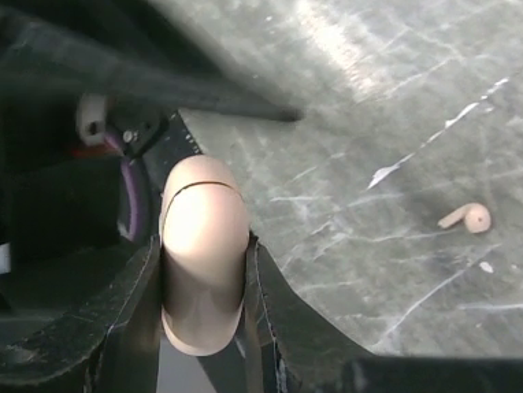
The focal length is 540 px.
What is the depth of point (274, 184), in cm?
42.1
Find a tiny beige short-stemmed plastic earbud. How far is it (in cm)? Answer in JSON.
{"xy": [474, 215], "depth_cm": 32.3}
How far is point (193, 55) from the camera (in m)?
0.155
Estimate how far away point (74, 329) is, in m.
0.086
